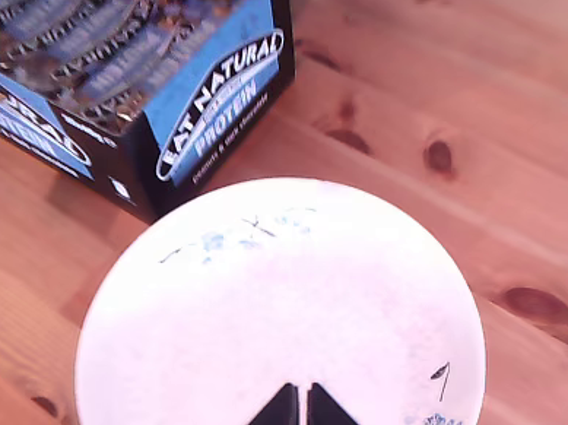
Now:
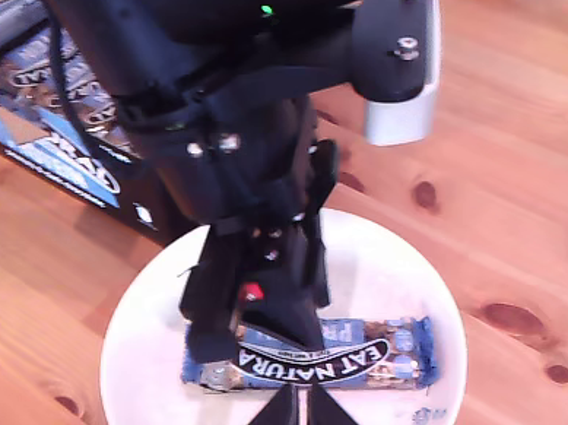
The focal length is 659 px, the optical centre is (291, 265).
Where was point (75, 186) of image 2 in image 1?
[43, 152]
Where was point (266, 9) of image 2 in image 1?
moved
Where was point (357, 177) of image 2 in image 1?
[361, 136]
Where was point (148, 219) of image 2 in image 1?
[125, 194]
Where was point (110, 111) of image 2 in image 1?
[78, 64]
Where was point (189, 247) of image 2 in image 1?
[172, 229]
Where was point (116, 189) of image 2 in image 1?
[87, 160]
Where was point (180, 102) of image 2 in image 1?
moved
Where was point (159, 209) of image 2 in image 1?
[137, 185]
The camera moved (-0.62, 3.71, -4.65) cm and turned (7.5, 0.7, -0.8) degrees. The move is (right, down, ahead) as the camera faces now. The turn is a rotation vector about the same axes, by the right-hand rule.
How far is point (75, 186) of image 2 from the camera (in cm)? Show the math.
Same point in image 1: (43, 152)
Lens distortion: small
Without the rotation = (43, 152) rotated by (-7.5, -0.7, 0.8) degrees = (38, 236)
Disparity in y = 236 - 186 = 50 px
Pixels from centre = 236 - 265 = -29 px
Depth = (focal length · move down - pixels from centre · move ahead) / disparity = (659 · 3.71 - (-29) · (-4.65)) / 50 = (2444.89 - 134.85) / 50 = 2310.04 / 50 = 46.2 cm
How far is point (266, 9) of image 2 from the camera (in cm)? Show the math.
Same point in image 1: it moved, so can't triangulate
Depth by eye ≈ 19.6 cm
